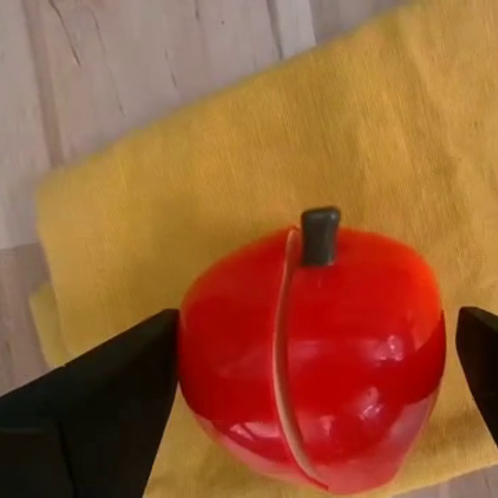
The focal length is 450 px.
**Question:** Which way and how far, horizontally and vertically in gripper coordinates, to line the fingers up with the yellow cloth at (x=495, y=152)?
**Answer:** 4.3 centimeters to the right, 3.9 centimeters up

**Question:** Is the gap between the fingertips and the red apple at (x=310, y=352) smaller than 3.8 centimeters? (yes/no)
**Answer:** yes

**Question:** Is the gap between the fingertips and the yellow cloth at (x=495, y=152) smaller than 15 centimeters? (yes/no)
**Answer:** yes

